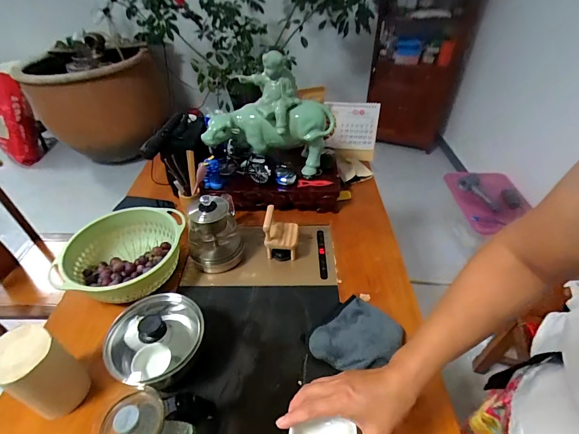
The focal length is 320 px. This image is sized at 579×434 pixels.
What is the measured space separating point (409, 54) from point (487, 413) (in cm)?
234.7

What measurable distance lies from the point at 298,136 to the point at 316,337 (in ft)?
1.63

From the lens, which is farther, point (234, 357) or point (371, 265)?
point (371, 265)

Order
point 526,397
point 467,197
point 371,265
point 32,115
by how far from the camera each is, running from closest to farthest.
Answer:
point 526,397, point 371,265, point 467,197, point 32,115

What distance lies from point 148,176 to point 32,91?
1521 millimetres

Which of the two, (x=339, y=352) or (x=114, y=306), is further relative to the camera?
(x=114, y=306)

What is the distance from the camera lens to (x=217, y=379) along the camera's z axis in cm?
57.5

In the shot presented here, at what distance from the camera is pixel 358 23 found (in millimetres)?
1749

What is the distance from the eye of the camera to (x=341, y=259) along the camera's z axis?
2.574 feet

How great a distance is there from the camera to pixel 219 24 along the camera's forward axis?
2015 millimetres

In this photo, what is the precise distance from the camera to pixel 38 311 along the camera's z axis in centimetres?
102.4

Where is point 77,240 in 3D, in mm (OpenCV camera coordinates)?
(-490, 54, 727)

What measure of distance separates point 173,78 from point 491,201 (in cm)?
226.0

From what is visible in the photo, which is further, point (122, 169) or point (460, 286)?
point (122, 169)

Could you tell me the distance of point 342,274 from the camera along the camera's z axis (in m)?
0.75

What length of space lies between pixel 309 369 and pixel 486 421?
0.29 metres

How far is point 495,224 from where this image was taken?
4.944ft

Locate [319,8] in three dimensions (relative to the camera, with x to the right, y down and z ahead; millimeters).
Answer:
(196, -1374, 2081)

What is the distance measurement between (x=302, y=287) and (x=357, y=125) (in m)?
0.61

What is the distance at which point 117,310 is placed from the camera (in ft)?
2.20

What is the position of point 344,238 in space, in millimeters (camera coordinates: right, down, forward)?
(146, 57, 838)

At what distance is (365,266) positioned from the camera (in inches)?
30.34

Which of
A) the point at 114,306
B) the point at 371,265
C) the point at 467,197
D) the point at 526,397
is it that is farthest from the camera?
the point at 467,197
